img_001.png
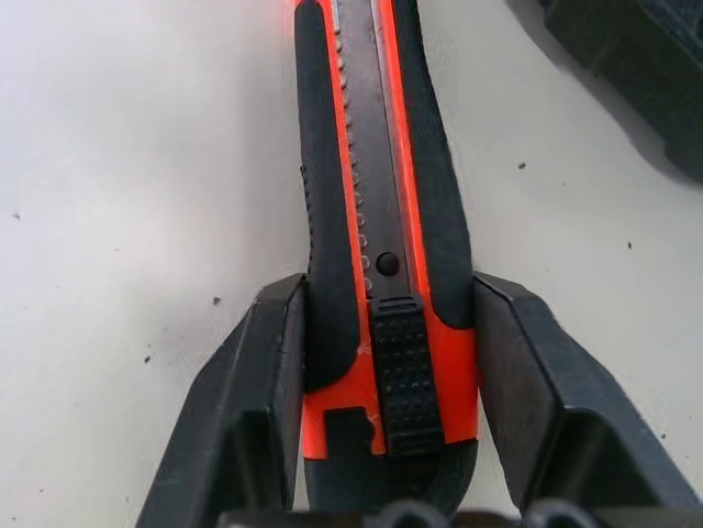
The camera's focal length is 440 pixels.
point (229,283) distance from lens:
10cm.
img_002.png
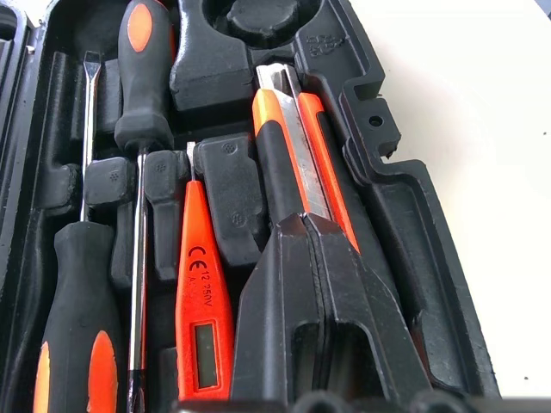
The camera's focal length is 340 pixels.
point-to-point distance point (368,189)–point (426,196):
2cm.
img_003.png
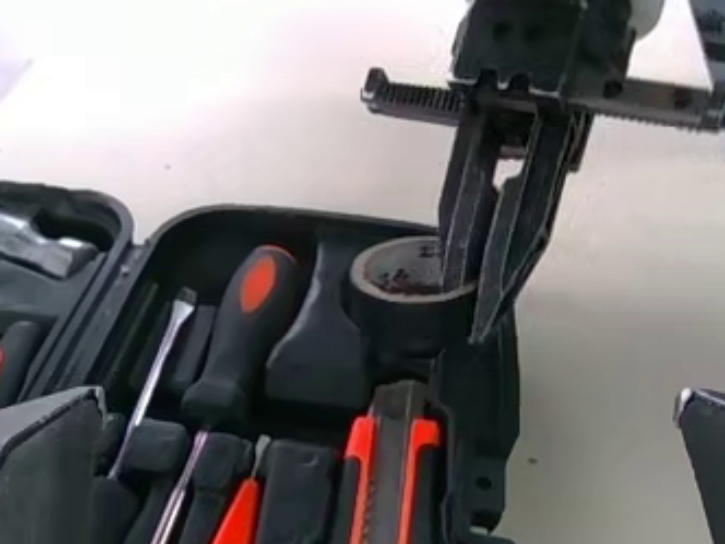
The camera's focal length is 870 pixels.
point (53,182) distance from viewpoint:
42cm.
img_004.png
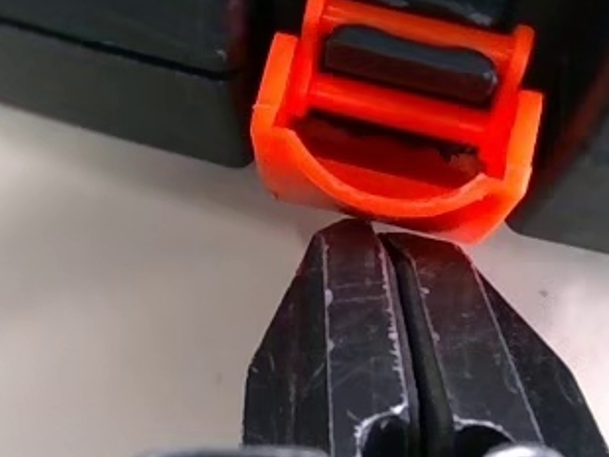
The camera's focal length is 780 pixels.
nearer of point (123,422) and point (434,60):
Point (434,60).
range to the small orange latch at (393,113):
8cm.
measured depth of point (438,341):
7cm.
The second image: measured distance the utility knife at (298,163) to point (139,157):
6cm.
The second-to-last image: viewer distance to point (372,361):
30cm.
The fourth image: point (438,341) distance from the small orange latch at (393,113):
2cm.
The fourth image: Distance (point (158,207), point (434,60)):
5cm.
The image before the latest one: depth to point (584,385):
31cm.
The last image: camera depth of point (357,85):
8cm.
